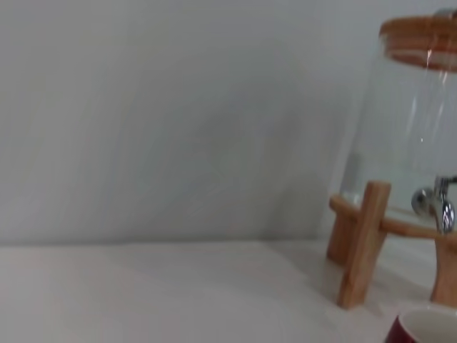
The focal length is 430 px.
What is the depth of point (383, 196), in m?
0.452
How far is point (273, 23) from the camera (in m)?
0.545
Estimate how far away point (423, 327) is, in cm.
28.0
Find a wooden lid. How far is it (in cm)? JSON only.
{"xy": [420, 36], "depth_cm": 44.6}
